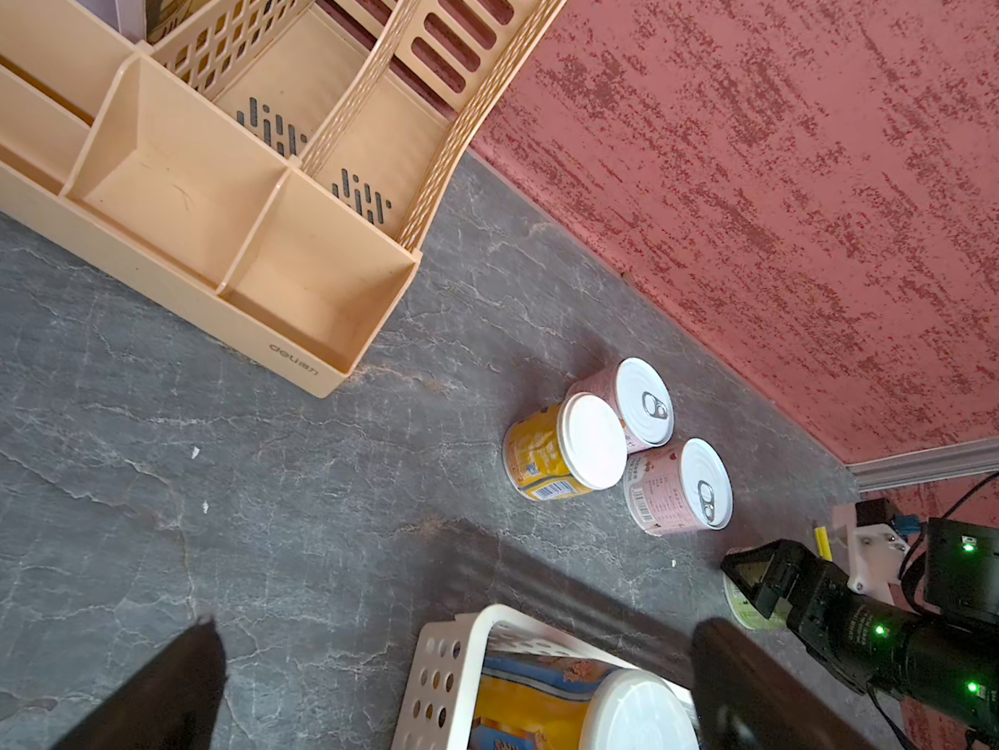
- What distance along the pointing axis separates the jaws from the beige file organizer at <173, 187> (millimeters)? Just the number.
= 237
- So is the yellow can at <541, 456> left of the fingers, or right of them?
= right
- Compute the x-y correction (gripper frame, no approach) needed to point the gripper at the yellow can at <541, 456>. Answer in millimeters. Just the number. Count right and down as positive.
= (63, 129)
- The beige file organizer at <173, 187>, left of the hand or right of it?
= left
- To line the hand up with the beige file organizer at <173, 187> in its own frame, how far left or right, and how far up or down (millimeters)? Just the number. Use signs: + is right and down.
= (-165, -48)
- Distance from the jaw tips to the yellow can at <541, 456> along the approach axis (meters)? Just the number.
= 0.233
